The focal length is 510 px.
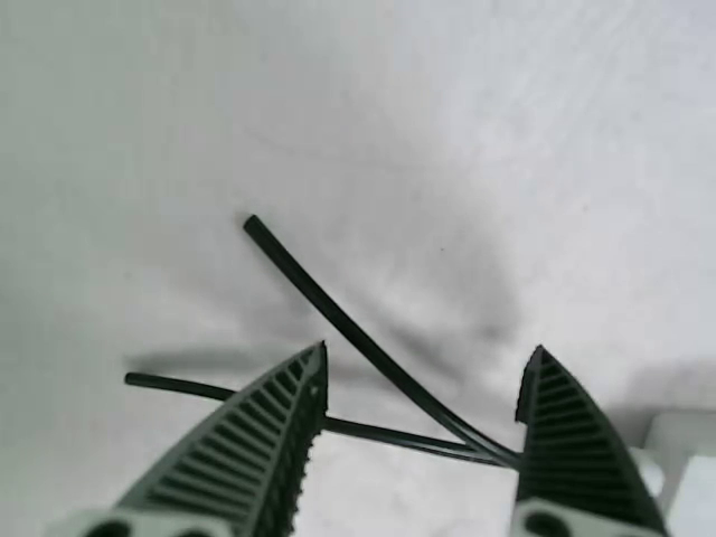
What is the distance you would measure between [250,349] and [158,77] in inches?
2.74

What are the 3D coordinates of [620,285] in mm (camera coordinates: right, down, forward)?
(66, 6, 123)

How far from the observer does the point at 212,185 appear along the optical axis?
120mm

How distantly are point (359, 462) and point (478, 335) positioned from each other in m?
0.05

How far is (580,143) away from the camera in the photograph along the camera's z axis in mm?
112

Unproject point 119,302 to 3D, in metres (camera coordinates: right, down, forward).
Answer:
(-0.059, 0.011, 0.132)

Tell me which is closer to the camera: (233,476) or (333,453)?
(233,476)

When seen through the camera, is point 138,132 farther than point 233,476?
Yes

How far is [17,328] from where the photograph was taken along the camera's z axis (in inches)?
5.37

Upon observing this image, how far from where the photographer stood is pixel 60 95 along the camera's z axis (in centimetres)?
11.6

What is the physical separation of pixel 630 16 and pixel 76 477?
0.19 metres

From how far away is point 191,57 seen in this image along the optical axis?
0.364ft

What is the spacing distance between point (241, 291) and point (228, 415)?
0.144 feet

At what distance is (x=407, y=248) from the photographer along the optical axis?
0.12 meters

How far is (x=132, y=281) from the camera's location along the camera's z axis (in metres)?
0.13

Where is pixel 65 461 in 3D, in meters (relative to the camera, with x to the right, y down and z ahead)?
(-0.084, 0.060, 0.152)

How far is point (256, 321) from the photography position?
0.13 metres

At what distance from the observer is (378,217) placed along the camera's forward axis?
12.0cm

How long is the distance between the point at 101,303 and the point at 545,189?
0.373 ft

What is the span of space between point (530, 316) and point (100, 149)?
0.365 feet
